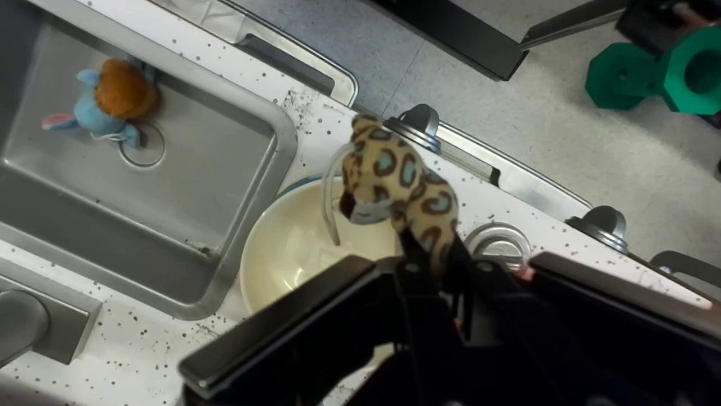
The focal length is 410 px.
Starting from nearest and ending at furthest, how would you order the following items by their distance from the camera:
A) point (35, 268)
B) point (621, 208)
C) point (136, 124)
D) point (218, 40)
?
point (218, 40) < point (35, 268) < point (136, 124) < point (621, 208)

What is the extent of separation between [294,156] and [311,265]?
3.16 inches

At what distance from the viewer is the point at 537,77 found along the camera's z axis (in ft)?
2.768

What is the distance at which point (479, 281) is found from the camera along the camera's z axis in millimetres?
120

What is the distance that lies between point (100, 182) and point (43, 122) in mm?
68

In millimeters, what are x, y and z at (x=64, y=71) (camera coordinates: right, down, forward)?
(-250, -112, 350)

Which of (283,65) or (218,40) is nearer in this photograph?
(218,40)

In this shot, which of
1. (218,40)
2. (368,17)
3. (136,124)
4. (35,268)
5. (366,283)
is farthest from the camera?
(368,17)

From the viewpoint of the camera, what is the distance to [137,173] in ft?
1.220

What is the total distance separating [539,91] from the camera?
0.851 m

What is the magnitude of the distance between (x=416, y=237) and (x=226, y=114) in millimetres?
269

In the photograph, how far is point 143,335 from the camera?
338 mm

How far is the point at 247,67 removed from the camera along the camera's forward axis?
0.286 metres

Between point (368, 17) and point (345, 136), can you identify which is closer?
point (345, 136)

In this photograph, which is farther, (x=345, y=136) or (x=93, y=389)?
(x=93, y=389)

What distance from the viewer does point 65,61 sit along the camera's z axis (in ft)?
1.142

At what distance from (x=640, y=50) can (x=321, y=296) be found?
0.911 m

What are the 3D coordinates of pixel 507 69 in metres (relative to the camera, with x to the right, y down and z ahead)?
(0.291, -0.262, 0.809)

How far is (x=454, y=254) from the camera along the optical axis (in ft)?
0.460

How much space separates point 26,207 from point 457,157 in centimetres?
38.6

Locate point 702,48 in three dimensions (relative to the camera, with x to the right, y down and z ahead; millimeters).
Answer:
(521, -235, 629)

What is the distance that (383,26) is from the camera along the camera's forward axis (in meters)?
0.814

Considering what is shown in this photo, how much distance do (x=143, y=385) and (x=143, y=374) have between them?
0.012 m
